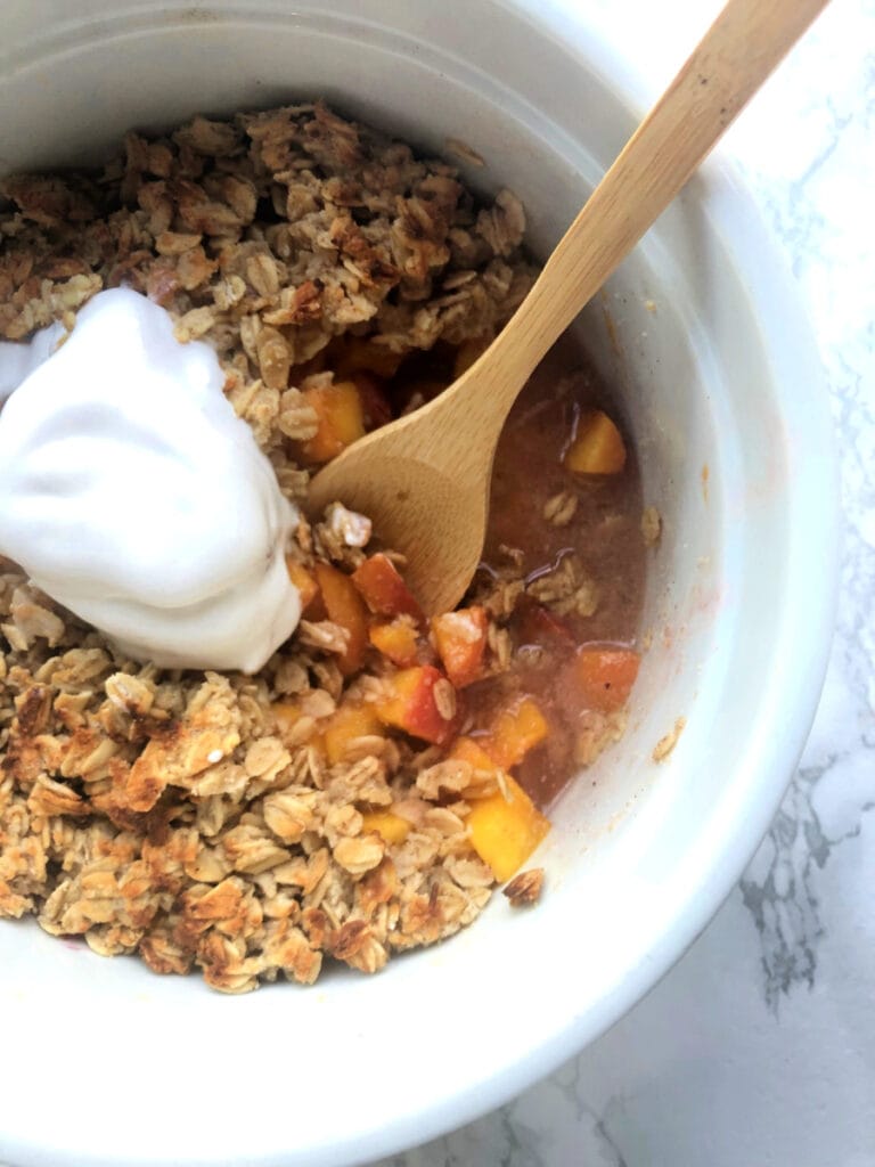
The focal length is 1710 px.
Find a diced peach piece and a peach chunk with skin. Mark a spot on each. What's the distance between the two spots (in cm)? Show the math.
Diced peach piece: pixel (344, 614), depth ~ 37.6 cm
Peach chunk with skin: pixel (419, 703), depth ~ 37.1 cm
Gap in the image plane ~ 2.5 cm
Depth gap = 37.6 - 37.1 = 0.5 cm
Distance = sqrt(gap in the image plane**2 + depth gap**2) = sqrt(2.5**2 + 0.5**2) = 2.5 cm
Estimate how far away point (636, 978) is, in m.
0.311
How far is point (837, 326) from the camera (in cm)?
39.5
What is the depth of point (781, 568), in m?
0.321
